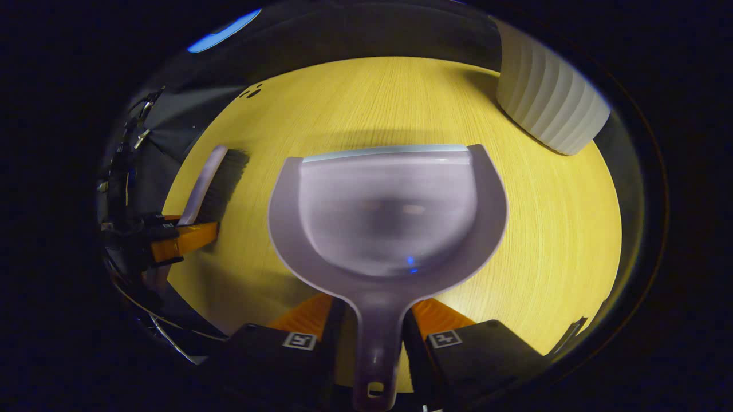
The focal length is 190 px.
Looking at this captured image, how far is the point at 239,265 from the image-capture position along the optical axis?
169mm

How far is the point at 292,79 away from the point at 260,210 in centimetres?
38.6

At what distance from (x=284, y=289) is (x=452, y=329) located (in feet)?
0.504

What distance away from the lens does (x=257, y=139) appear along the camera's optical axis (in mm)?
236

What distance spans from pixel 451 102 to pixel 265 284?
1.191ft

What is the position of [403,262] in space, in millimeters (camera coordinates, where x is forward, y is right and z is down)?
(139, 29, 47)

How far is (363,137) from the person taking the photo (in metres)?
0.204

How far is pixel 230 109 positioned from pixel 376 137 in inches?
17.90

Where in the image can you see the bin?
(549,103)

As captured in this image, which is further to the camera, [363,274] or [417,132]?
[417,132]

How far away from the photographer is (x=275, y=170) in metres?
0.206

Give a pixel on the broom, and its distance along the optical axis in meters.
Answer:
[212,177], 0.158 meters

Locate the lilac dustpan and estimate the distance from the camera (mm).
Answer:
(389, 212), 157 mm

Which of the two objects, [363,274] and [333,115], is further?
[333,115]

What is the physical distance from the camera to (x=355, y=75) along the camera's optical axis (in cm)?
27.0

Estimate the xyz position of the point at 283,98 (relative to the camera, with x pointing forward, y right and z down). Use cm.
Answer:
(27.3, -16.9, -25.5)

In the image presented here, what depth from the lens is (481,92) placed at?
211mm

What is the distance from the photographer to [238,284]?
162mm

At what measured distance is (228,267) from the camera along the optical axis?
0.170m

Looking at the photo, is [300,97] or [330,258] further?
[300,97]
